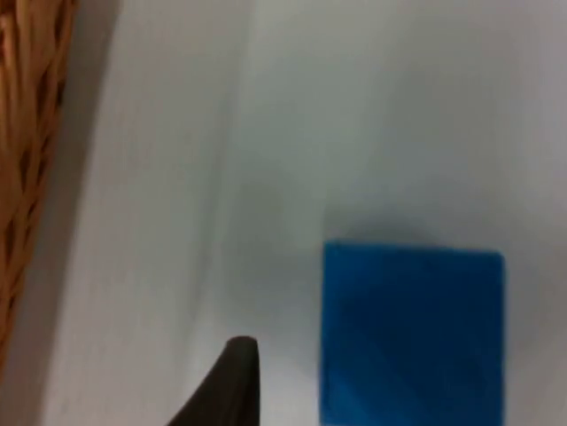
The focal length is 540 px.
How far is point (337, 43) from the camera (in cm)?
20.9
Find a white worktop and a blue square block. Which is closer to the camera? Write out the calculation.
White worktop: pixel (354, 115), depth ≈ 20.6 cm
Blue square block: pixel (411, 332), depth ≈ 14.6 cm
Compare the depths: 14.6 < 20.6
Answer: blue square block
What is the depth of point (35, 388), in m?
0.204
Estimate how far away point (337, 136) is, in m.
0.206
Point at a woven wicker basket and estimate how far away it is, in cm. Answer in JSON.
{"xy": [27, 159], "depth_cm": 17.5}
